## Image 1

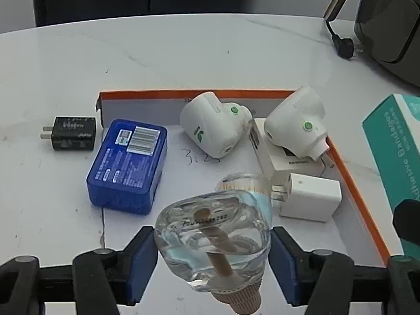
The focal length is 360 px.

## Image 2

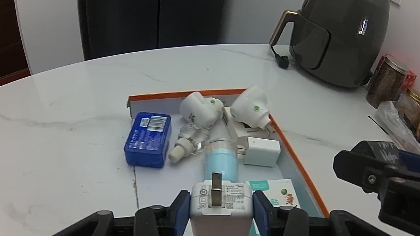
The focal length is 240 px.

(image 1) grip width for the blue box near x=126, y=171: 6.2 cm
